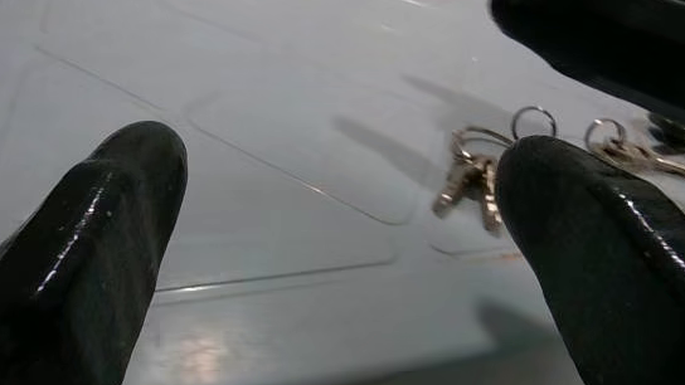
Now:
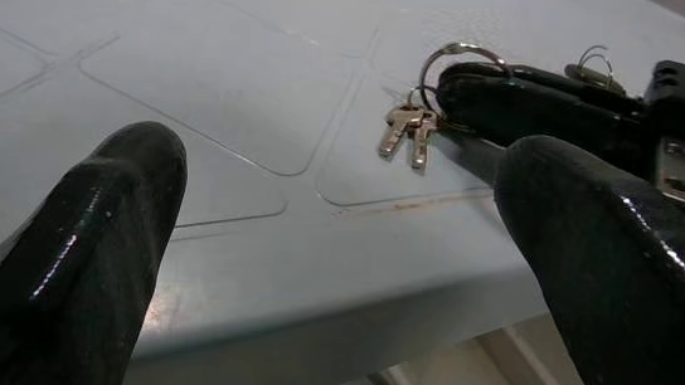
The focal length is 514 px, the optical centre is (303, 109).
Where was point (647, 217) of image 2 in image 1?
on the gripper
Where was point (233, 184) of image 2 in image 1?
[346, 232]
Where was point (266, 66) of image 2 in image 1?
[356, 118]
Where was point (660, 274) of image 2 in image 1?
on the gripper
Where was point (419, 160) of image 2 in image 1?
hidden
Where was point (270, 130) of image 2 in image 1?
[370, 180]
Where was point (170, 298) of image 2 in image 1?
[308, 341]
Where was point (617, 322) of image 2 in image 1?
on the gripper
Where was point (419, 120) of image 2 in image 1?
hidden
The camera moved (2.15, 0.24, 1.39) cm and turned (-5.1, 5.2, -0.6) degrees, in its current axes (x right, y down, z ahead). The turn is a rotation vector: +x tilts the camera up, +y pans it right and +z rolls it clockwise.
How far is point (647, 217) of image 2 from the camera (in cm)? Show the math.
Same point in image 1: it moves with the camera, so can't triangulate
Depth ~ 6.7 cm
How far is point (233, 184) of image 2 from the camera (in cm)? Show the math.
Same point in image 1: (346, 232)
Lens distortion: small
Without the rotation = (346, 232) rotated by (5.1, -5.2, 0.6) degrees = (298, 184)
Disparity in x = 298 - 233 = 65 px
Pixels from centre = 298 - 303 = -5 px
Depth = (focal length * move right - pixels from centre * move ahead) / disparity = (514 * 2.15 - (-5) * 1.39) / 65 = (1105.1 - (-6.95)) / 65 = 1112.05 / 65 = 17.1 cm
